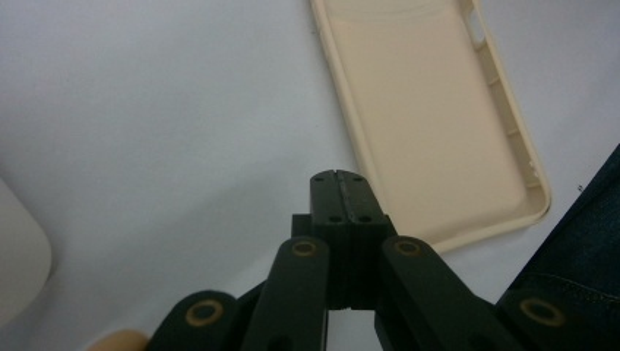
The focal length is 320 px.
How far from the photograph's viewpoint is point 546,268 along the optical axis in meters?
0.225

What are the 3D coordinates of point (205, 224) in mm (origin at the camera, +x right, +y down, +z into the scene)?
(-40, 19, 122)

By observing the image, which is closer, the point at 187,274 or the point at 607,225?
the point at 187,274

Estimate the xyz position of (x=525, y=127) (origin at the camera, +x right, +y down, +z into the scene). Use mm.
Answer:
(107, -24, 157)

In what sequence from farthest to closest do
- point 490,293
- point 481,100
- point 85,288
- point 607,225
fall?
point 607,225 → point 481,100 → point 490,293 → point 85,288

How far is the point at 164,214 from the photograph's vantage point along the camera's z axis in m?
0.120

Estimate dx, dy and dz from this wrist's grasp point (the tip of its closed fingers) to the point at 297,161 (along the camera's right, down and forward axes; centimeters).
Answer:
(-1.5, -1.3, 2.1)

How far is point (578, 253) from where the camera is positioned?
21.4 cm

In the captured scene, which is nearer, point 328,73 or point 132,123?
point 132,123

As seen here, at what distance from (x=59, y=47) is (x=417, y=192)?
16.1 cm

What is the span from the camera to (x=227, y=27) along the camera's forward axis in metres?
0.142

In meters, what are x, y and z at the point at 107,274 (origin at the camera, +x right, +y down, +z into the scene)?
(-0.072, 0.035, 0.113)

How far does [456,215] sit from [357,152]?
0.174ft

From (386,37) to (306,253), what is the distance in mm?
128

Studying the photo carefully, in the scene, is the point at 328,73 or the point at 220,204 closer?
the point at 220,204

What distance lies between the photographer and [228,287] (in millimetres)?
119

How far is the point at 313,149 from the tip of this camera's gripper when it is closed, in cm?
3.1

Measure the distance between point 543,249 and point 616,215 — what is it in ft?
0.159

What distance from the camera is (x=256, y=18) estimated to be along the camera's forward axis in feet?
0.477

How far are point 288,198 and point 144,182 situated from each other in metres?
0.056

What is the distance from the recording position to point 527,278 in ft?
0.760

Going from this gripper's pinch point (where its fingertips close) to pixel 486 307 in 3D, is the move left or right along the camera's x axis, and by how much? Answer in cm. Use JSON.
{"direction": "right", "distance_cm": 2.0}

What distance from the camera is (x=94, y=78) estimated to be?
127 mm

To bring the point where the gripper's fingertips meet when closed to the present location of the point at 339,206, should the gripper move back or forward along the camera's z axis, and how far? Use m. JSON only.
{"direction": "back", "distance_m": 0.033}

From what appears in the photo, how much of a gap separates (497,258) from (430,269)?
100mm

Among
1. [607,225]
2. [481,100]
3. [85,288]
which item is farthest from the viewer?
[607,225]

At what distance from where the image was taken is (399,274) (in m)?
0.061
